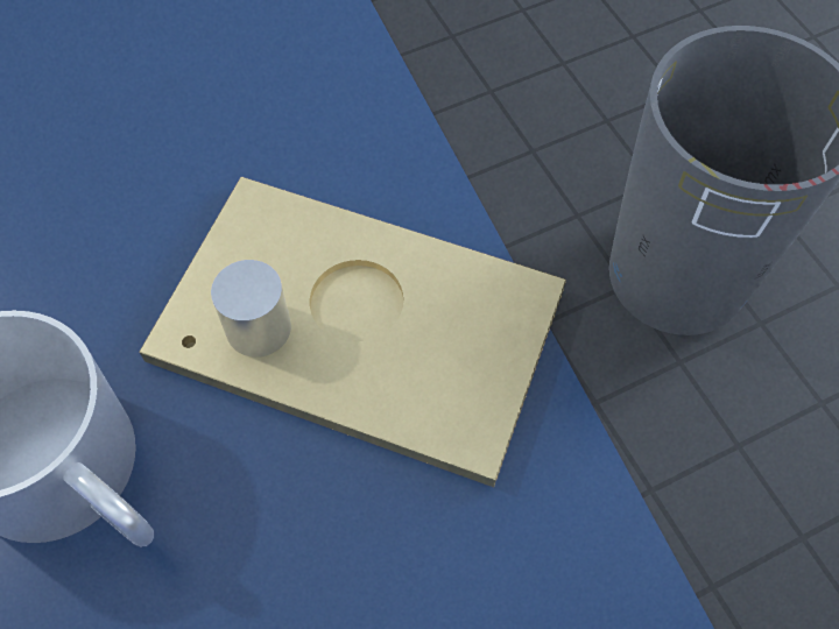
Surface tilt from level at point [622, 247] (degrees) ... 86
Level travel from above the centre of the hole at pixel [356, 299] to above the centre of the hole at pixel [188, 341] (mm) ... 91
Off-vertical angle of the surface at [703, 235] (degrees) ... 3
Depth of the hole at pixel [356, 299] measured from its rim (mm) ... 6
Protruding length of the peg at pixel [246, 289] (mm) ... 40
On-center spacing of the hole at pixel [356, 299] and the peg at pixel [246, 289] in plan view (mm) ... 54
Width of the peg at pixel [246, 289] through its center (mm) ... 35
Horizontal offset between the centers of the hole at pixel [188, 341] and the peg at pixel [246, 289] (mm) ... 37
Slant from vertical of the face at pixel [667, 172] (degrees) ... 2
